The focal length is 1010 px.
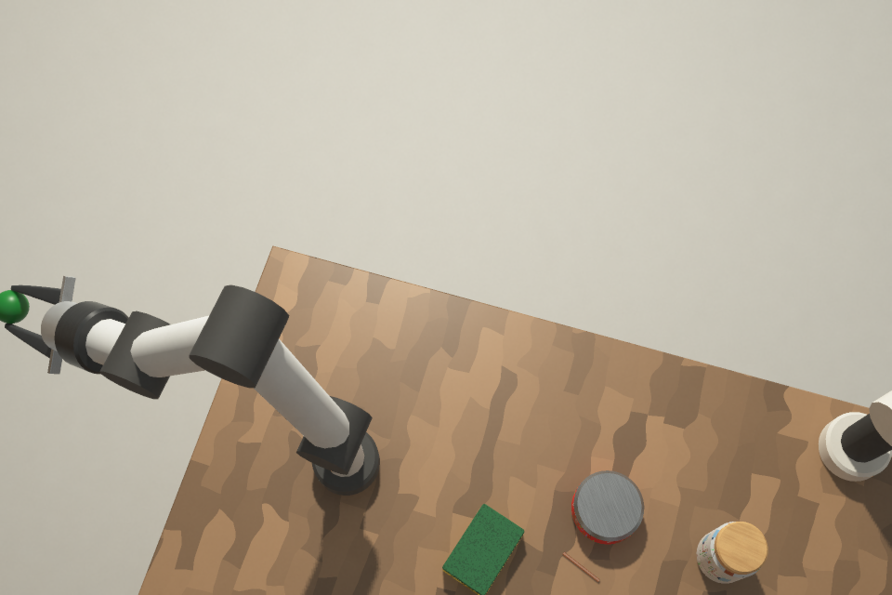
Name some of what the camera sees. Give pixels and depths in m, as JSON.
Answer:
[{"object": "jar", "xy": [732, 552], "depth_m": 1.141}, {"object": "sponge", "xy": [483, 550], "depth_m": 1.211}]

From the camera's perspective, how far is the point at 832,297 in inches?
88.89

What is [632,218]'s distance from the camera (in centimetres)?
232.9

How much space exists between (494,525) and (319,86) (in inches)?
59.38

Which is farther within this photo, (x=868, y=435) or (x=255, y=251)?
(x=255, y=251)

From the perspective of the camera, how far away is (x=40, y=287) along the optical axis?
45.13 inches

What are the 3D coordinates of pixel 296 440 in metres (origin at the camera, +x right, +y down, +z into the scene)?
(-0.189, 0.181, 1.287)

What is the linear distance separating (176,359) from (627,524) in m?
0.59

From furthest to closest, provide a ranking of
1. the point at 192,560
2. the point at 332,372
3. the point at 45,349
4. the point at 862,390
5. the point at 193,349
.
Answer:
the point at 862,390 > the point at 332,372 > the point at 192,560 > the point at 45,349 > the point at 193,349

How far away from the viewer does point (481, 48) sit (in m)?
2.49

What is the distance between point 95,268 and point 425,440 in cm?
128.6

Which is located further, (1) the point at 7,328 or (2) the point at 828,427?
(2) the point at 828,427

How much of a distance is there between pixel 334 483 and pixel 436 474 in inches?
5.11

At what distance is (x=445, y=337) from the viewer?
1335 mm

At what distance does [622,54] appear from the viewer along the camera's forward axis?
8.160 ft

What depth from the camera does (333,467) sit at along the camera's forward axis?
1117 millimetres

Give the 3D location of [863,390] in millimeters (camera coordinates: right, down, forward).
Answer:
(898, 199, 2182)

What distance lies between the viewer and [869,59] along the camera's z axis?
2479 millimetres
